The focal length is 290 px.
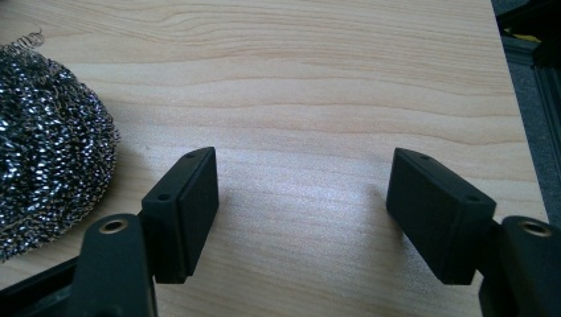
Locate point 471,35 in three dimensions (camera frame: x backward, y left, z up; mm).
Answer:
(-152, -102, 66)

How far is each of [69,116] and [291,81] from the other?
0.295ft

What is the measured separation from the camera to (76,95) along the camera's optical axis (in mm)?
89

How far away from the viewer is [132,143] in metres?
0.12

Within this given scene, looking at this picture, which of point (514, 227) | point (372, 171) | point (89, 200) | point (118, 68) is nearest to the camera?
point (514, 227)

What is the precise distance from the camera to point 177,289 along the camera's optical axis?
96 mm

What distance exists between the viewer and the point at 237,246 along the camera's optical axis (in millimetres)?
103

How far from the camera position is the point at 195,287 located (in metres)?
0.10

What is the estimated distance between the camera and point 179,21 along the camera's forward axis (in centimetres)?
15.7

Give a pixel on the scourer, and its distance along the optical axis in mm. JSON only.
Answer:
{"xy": [45, 132], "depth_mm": 76}

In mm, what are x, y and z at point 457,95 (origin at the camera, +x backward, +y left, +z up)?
(-134, -83, 29)

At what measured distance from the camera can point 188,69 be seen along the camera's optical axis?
0.462ft

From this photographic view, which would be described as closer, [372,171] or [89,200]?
[89,200]

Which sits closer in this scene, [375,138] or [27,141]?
[27,141]

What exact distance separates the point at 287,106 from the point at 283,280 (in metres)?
0.07

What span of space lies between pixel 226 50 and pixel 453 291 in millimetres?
141

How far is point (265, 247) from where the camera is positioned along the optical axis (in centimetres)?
10.3

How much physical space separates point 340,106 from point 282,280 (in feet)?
0.26
